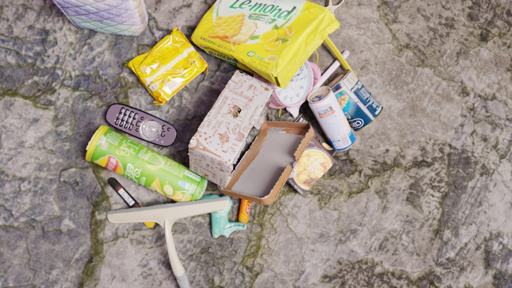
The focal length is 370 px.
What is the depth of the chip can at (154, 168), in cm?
68.6
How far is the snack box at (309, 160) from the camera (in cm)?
75.8
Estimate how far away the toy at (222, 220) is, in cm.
73.2
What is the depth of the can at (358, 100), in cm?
76.0
